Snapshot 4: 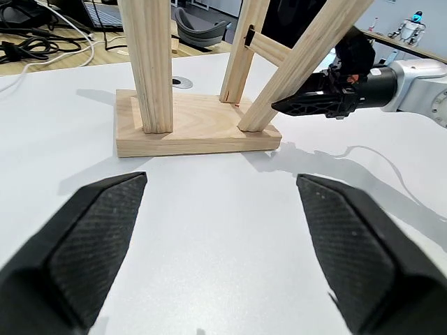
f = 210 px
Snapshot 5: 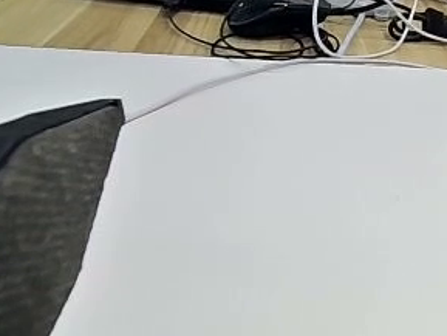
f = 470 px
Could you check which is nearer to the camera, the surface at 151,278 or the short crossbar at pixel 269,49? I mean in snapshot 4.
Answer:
The surface at 151,278
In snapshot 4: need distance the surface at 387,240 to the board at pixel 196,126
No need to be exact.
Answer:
11 in
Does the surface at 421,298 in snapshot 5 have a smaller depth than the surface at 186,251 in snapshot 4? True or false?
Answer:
False
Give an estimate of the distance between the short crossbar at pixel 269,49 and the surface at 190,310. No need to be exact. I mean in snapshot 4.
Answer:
12 in
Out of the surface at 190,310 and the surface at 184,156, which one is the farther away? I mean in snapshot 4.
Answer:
The surface at 184,156
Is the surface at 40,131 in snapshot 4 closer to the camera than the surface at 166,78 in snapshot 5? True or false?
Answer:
True
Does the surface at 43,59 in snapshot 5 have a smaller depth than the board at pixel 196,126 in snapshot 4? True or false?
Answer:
False
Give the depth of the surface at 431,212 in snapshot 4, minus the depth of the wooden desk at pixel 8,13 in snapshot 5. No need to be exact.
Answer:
-9 in
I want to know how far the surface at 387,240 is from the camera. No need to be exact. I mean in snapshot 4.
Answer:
2 in
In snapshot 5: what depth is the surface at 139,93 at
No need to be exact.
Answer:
16 in
